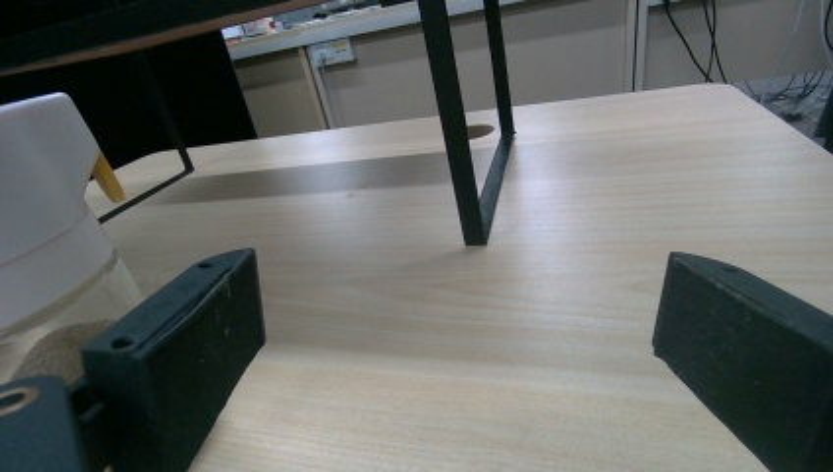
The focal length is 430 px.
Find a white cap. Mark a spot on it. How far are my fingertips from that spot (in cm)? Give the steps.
Where the fingertips would meet: pixel (450, 261), depth ~ 11.2 cm
White cap: pixel (55, 246), depth ~ 14.2 cm
Ahead = object depth - fingertip depth = 14.2 - 11.2 = 3.0 cm
Right of the fingertips ~ -12.9 cm
Down from the fingertips ~ -0.3 cm
Total distance = sqrt(ahead**2 + right**2 + down**2) = sqrt(3.0**2 + (-12.9)**2 + (-0.3)**2) = 13.2 cm
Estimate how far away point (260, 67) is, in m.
1.724
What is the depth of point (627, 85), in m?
1.372
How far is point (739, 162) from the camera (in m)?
0.337
